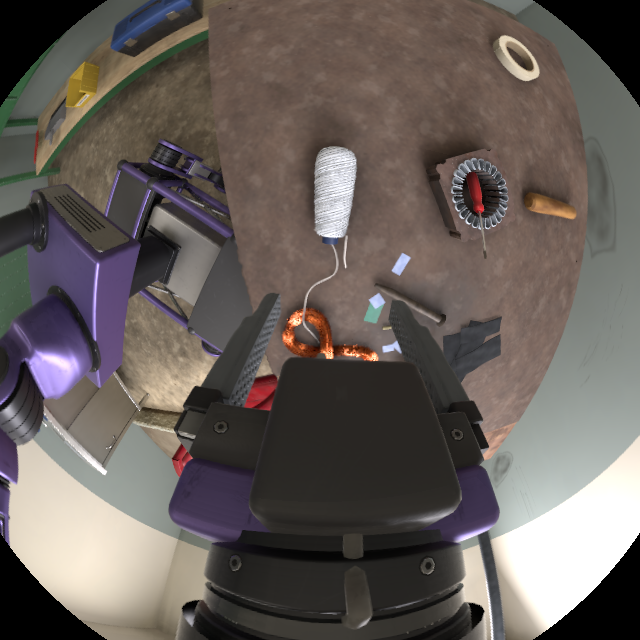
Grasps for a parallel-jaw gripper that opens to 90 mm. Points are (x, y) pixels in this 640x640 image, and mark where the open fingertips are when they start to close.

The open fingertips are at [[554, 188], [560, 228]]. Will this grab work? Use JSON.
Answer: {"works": true}

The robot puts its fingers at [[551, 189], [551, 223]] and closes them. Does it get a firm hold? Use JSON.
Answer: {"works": true}

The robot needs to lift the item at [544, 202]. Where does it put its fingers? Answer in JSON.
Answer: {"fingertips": [[549, 193], [549, 219]]}

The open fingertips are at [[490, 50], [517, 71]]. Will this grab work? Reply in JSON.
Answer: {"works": false, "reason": "finger_hits_object"}

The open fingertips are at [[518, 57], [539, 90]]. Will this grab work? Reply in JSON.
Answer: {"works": true}

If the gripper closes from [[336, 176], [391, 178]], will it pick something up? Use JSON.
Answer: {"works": false, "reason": "finger_hits_object"}

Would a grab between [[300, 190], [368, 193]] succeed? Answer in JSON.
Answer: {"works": true}

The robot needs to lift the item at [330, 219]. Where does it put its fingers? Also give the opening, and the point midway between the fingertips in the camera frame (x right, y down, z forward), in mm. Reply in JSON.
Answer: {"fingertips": [[306, 195], [361, 198]], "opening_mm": 70, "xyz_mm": [18, -156, 264]}

